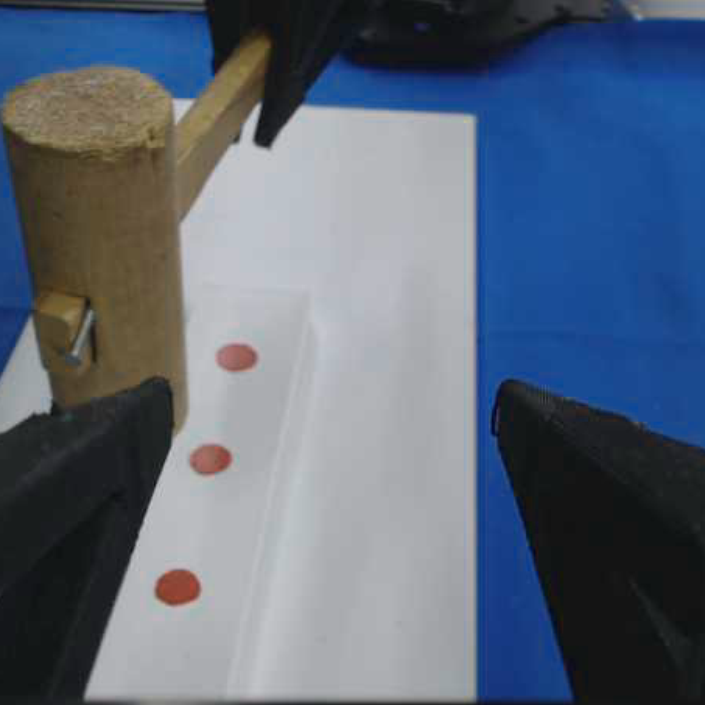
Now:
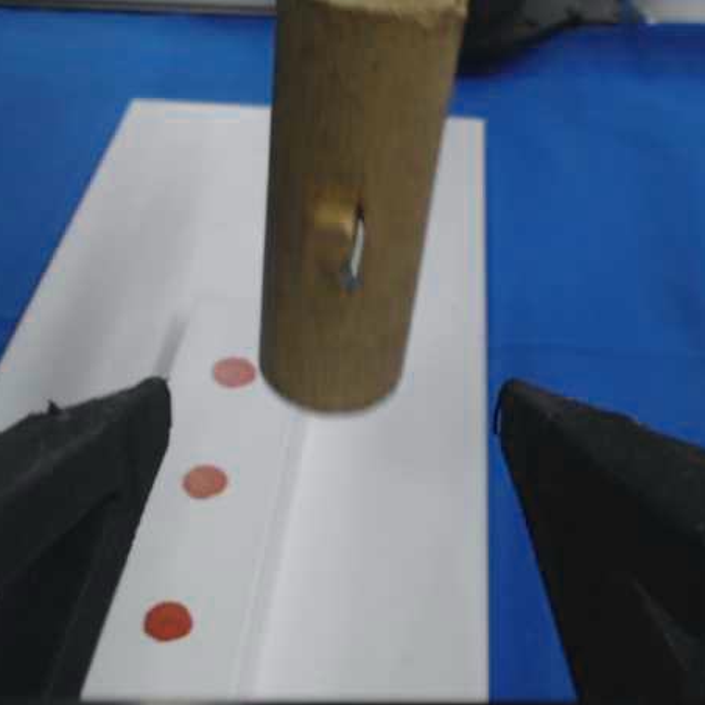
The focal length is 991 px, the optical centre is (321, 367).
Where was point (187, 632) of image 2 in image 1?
[195, 597]
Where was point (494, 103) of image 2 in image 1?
[484, 99]
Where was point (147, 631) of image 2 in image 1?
[158, 595]
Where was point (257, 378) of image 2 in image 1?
[258, 362]
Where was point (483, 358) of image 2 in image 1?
[473, 343]
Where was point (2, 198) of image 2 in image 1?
[10, 193]
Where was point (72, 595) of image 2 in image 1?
on the gripper
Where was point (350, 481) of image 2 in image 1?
[348, 460]
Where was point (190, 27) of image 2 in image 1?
[190, 26]
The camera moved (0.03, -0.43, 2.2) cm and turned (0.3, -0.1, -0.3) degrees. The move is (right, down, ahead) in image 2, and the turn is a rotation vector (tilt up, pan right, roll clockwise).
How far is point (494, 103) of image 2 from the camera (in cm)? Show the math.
Match in image 1: (484, 99)
Lens distortion: small
Without the rotation = (484, 99) rotated by (-0.3, 0.1, 0.3) degrees = (487, 105)
Disparity in x = 487 - 494 = -7 px, too small to triangulate
Estimated depth ≈ 64.0 cm
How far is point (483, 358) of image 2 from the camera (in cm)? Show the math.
Match in image 1: (473, 343)
Lens distortion: small
Without the rotation = (473, 343) rotated by (-0.3, 0.1, 0.3) degrees = (475, 349)
Disparity in y = 349 - 358 = -9 px, too small to triangulate
Estimated depth ≈ 46.0 cm
